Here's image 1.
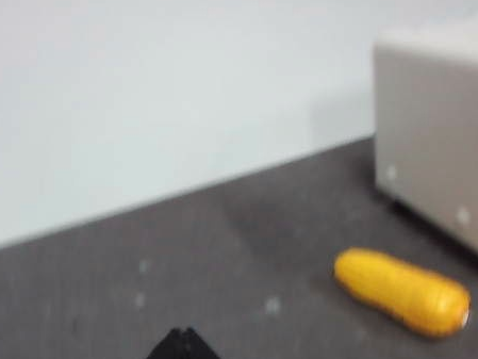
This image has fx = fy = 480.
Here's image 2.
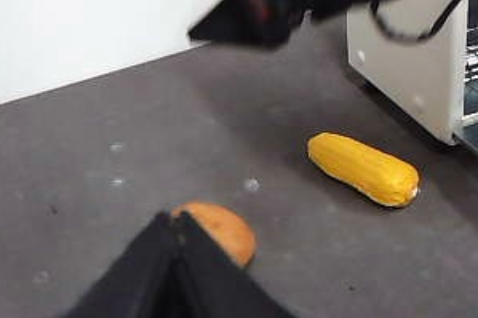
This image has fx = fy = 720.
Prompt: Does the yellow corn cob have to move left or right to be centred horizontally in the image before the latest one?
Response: left

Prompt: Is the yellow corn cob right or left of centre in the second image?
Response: right

